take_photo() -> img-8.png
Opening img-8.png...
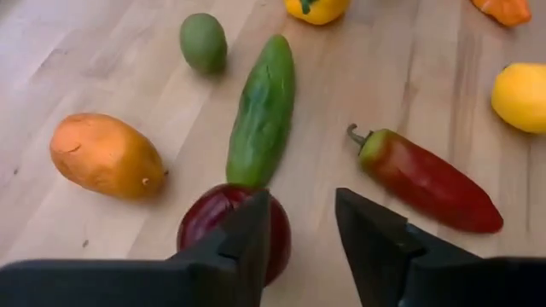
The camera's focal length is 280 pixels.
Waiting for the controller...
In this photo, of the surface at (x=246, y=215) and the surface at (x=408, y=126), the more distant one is the surface at (x=408, y=126).
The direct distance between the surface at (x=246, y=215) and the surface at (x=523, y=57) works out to 37 cm.
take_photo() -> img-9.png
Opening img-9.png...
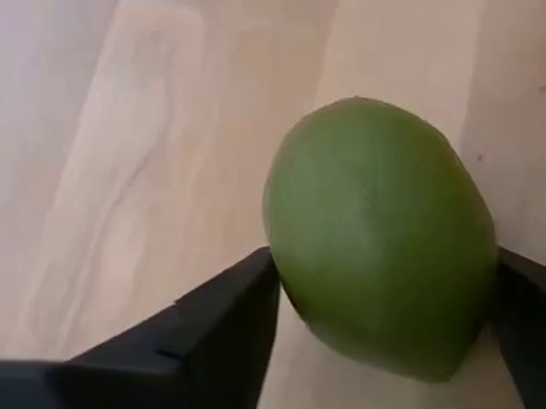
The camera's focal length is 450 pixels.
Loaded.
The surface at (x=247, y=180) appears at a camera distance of 14 cm.
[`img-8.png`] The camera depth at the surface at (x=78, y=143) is 19 cm.
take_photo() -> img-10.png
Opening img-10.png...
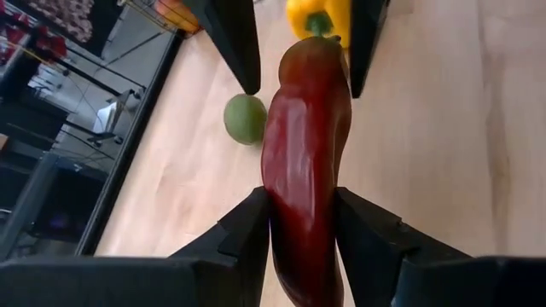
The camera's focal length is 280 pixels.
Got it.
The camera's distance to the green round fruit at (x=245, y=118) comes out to 28 cm.
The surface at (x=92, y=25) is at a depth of 464 cm.
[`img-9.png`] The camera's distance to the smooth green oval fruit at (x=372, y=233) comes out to 7 cm.
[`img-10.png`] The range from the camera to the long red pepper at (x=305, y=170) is 9 cm.
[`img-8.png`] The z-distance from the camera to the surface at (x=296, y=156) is 25 cm.
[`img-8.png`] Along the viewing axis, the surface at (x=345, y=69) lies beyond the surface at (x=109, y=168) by 10 cm.
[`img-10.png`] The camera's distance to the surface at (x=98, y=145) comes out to 289 cm.
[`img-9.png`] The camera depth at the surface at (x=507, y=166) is 11 cm.
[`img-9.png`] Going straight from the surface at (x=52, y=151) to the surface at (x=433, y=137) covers 15 cm.
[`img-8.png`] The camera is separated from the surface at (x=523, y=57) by 30 cm.
